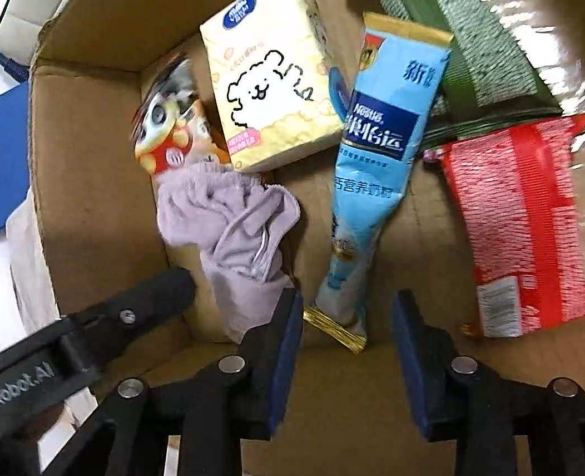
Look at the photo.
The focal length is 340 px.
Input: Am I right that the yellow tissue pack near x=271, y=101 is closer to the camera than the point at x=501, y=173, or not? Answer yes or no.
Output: no
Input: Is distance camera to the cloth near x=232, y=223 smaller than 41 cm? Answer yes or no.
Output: yes
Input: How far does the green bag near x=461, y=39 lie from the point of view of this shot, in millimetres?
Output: Somewhere near 98 mm.
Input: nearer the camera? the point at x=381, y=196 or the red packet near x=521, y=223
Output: The red packet near x=521, y=223 is closer to the camera.
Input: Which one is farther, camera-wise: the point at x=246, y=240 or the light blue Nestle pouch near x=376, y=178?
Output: I'd go with the point at x=246, y=240.
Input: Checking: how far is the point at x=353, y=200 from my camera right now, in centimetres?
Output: Approximately 14.4 cm.
